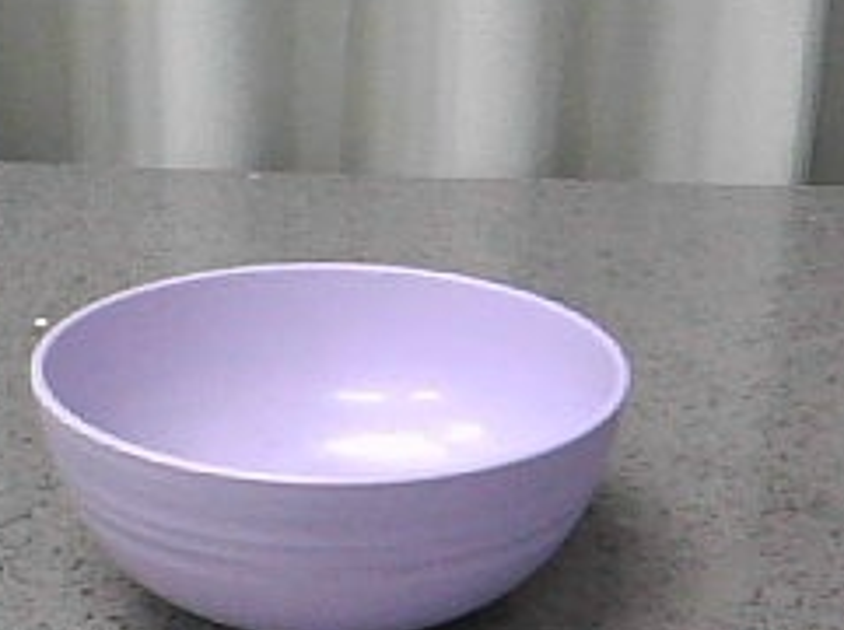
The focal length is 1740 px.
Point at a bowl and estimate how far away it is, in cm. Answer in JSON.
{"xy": [323, 449], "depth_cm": 44.3}
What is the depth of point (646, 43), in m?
0.799
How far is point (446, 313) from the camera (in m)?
0.445
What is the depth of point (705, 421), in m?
0.516
